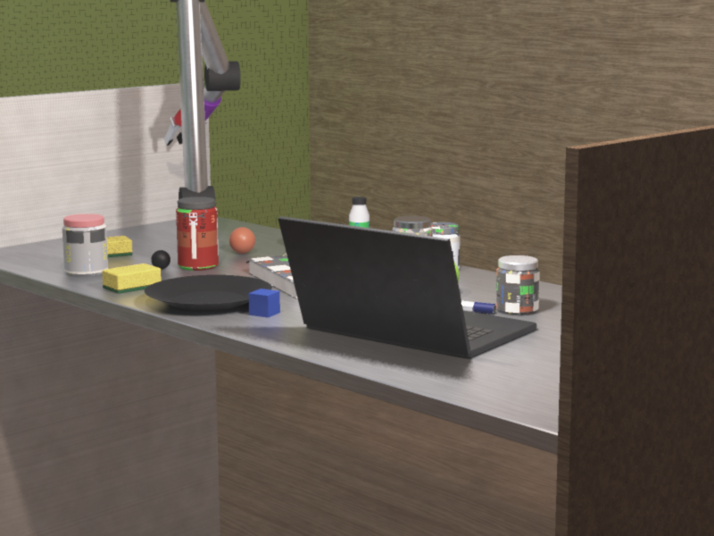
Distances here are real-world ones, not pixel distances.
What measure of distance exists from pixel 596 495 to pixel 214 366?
1.815m

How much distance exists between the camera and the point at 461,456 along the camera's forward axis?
14.107ft

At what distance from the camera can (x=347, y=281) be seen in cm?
225.9

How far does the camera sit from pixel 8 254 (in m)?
2.997

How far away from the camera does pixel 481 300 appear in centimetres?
256.4

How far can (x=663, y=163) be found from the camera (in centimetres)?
186.5

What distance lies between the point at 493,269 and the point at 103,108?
3092mm

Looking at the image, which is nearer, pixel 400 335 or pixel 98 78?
pixel 400 335

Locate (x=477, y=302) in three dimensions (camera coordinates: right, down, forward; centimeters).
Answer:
(21.5, 6.2, 247.5)

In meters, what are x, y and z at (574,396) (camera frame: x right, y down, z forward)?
(0.283, 0.167, 1.802)

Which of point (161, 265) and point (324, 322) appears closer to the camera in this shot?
point (324, 322)

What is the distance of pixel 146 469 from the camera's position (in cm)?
344.8

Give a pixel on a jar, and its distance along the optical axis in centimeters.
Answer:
(85, 245), 276.1 centimeters

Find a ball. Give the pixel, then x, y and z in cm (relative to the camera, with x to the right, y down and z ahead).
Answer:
[242, 240], at (-24.5, -5.8, 295.8)

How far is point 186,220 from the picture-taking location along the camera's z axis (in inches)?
110.30

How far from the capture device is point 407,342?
7.375 ft

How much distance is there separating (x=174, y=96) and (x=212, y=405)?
80.3 cm

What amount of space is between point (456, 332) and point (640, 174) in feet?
1.522

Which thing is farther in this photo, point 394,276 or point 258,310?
point 258,310
